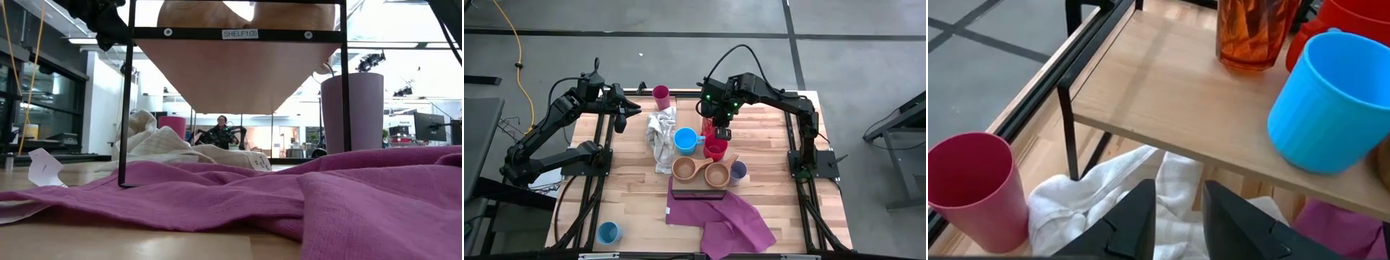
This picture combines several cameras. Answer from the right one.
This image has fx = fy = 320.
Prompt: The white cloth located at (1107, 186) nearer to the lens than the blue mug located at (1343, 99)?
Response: No.

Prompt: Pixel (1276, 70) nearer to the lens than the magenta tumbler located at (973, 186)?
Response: No.

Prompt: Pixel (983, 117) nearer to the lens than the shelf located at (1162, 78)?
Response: No.

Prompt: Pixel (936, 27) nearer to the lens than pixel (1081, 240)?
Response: No.

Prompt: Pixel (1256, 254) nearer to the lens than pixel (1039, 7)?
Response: Yes.

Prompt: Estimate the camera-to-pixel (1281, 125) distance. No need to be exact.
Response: From where the picture was taken, pixel (1281, 125) is about 0.27 meters away.

